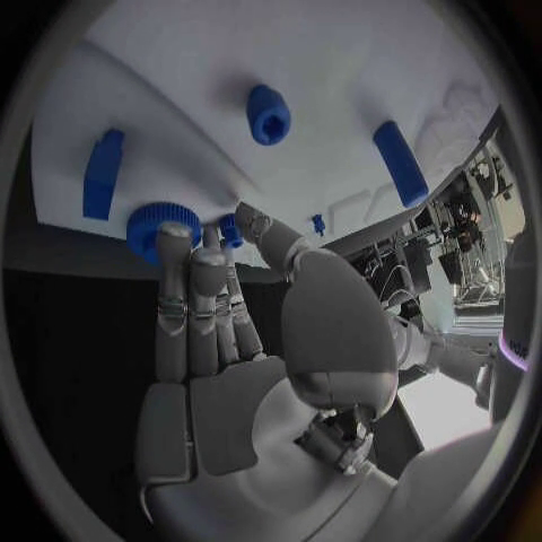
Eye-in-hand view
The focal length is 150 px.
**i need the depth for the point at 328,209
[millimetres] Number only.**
162

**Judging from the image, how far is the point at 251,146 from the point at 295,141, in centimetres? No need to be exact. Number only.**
2

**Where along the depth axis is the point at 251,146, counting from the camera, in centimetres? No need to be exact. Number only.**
6

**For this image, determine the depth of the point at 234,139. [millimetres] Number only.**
55

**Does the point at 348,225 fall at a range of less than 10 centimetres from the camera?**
No.

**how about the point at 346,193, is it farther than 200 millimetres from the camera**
No.

